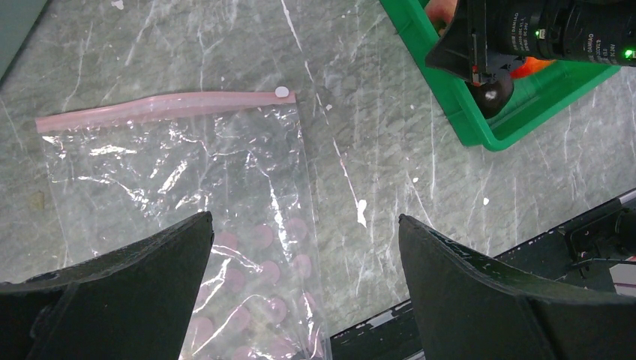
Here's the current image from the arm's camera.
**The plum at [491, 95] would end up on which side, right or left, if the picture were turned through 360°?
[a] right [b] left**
a

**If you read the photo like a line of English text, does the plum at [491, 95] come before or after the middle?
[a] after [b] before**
a

